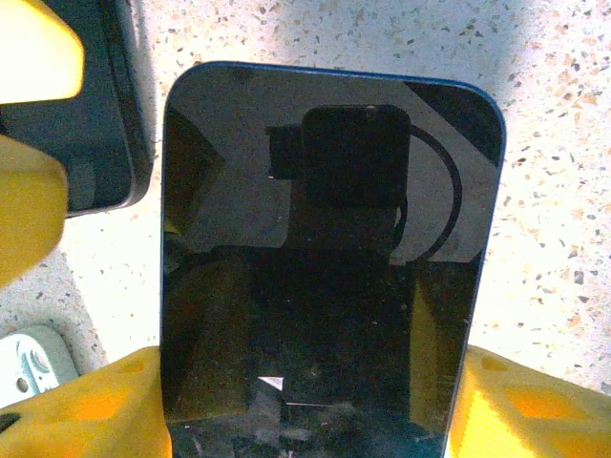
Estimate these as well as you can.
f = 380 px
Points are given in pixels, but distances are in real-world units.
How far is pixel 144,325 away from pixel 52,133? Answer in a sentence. The vector from pixel 144,325 to pixel 52,133 has a length of 3.6in.
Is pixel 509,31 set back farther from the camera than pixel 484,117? yes
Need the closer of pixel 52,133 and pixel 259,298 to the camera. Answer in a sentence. In the depth comparison of pixel 52,133 and pixel 259,298, the closer one is pixel 259,298.
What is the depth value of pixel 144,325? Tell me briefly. Looking through the camera, pixel 144,325 is about 6.3in away.
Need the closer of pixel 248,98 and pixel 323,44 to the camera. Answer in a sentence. Between pixel 248,98 and pixel 323,44, the lens is nearest to pixel 248,98.
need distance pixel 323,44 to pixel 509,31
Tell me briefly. Measured in 3D, the distance from pixel 323,44 to pixel 509,31 is 2.5in.
